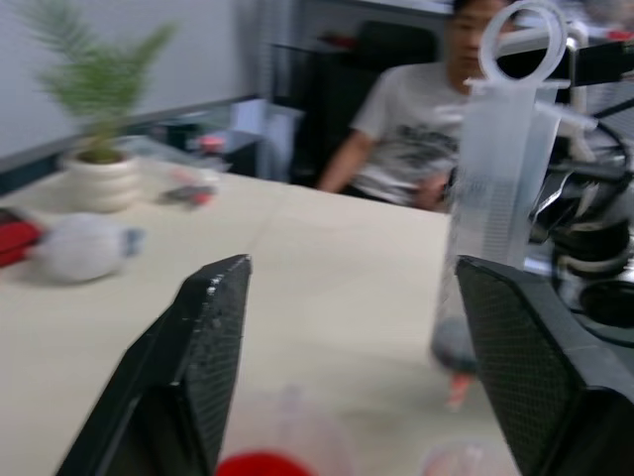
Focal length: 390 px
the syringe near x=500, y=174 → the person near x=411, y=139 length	41.2 inches
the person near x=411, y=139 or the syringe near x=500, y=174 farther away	the person
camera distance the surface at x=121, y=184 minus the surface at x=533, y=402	20.0 inches
